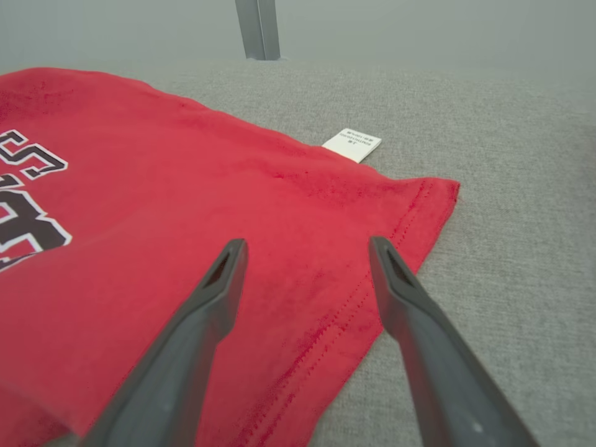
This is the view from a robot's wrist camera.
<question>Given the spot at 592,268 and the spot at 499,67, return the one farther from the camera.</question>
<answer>the spot at 499,67</answer>
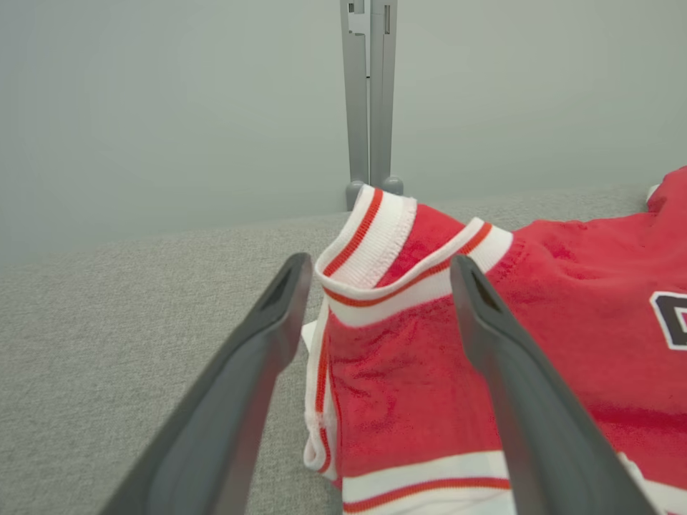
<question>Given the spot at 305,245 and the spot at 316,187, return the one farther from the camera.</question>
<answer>the spot at 316,187</answer>
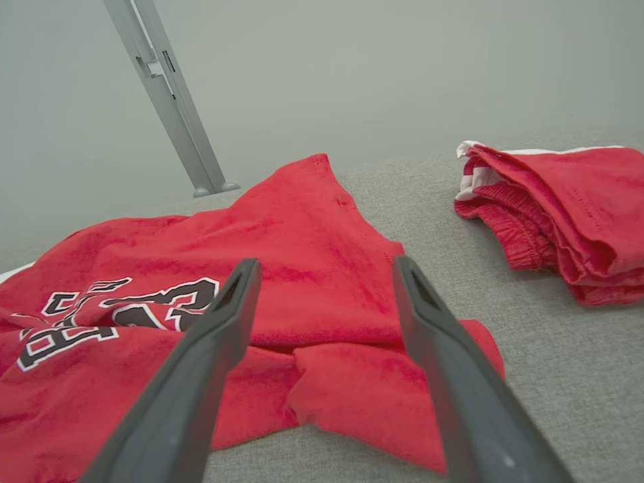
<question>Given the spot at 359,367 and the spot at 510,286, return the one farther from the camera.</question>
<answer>the spot at 510,286</answer>
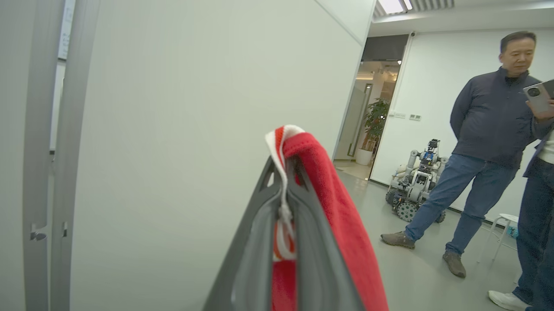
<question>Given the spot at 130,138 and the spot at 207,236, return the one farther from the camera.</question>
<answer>the spot at 207,236</answer>
